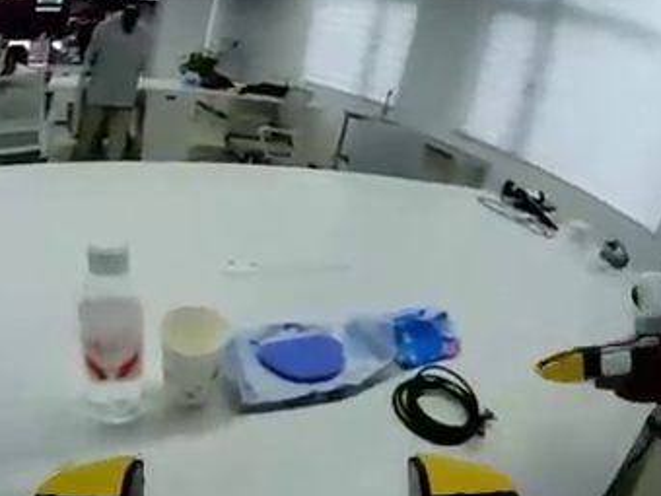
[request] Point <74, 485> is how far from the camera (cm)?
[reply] I'd estimate 7.4 cm.
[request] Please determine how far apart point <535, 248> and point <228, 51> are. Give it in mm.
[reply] Best guess: 6166 mm.
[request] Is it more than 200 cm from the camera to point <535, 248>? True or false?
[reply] False.
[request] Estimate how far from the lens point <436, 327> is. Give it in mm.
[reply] Its depth is about 611 mm.
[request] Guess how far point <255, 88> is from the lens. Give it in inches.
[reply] 138.4 in or so.
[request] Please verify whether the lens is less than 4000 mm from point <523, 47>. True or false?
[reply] True.
